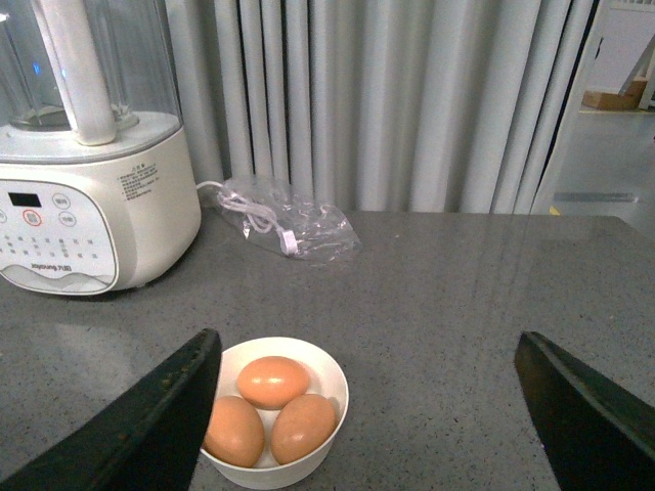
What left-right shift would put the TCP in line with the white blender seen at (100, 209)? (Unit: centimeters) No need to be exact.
Left: 23 centimeters
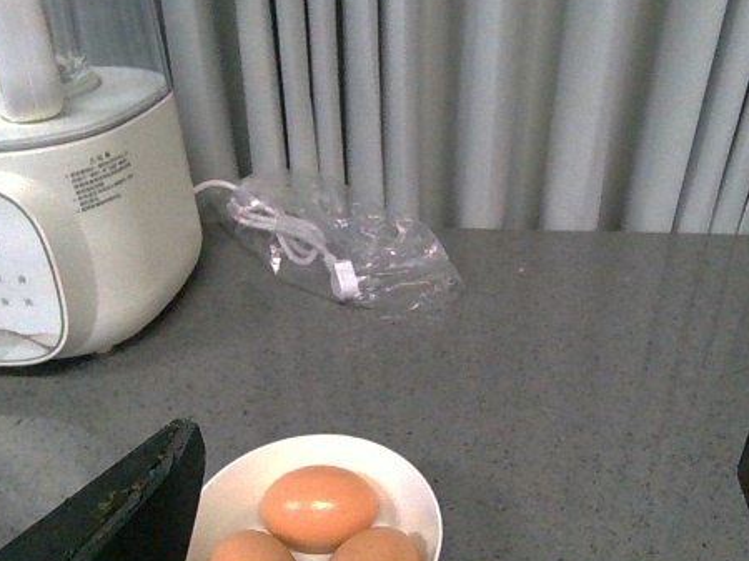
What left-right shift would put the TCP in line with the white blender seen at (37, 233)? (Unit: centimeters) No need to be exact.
Left: 23 centimeters
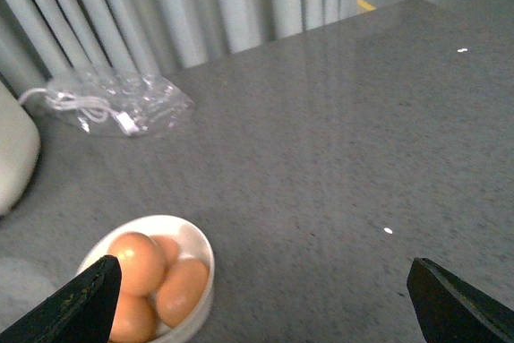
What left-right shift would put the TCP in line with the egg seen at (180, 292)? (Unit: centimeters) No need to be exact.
Left: 4 centimeters
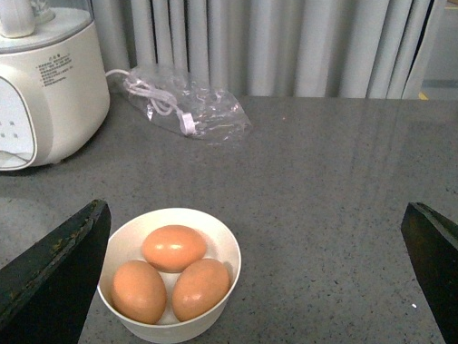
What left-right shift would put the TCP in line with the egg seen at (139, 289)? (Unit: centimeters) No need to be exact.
Left: 7 centimeters
